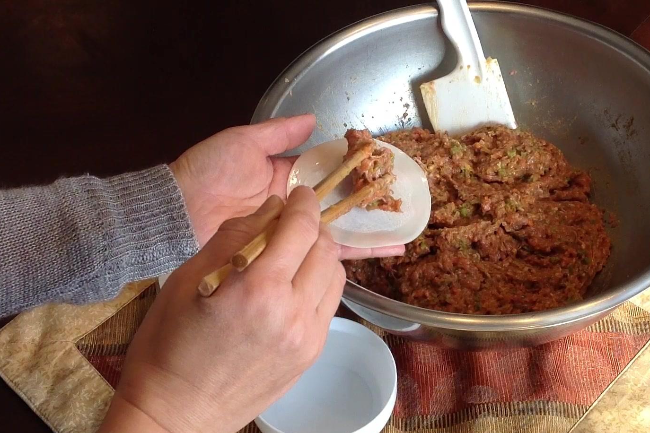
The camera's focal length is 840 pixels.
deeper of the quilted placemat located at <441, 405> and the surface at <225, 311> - The quilted placemat located at <441, 405>
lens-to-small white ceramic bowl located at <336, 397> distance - 24.0 inches
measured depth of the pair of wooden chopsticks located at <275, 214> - 18.1 inches
